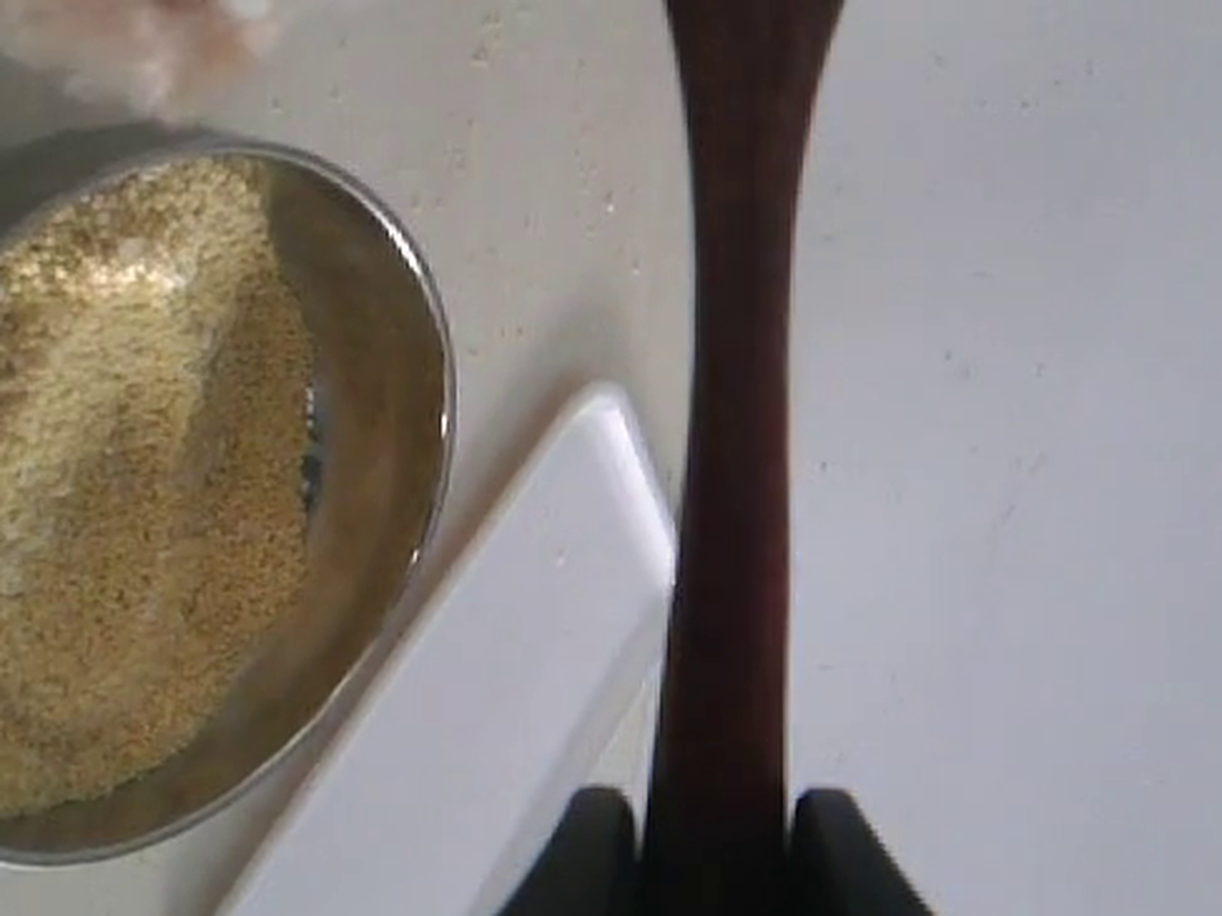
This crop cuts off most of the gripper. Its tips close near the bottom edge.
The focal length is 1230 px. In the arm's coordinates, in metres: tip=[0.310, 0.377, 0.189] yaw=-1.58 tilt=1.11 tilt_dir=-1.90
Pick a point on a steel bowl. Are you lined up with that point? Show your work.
Steel bowl: at (357, 274)
Spot straight below the gripper: left of the image
Gap right in the image: about 0.110 m
Gap up in the image: about -0.014 m
Image right, in the arm's axes = (cos(yaw), sin(yaw)) = (cos(-1.58), sin(-1.58)) = (-0.009, -1.000)
Image up, in the arm's axes = (-sin(yaw), cos(yaw)) = (1.000, -0.009)
Move = gap right * image right + gap up * image up = 0.110 * (-0.009, -1.000) + (-0.014) * (1.000, -0.009) = (-0.015, -0.110) m
Target = tip + move = (0.310, 0.377) + (-0.015, -0.110) = (0.295, 0.267) m
Distance to move = sqrt((-0.015)^2 + (-0.110)^2) = 0.111 m
Lined up (within 0.02 m)? 0.111 >= 0.02, so no
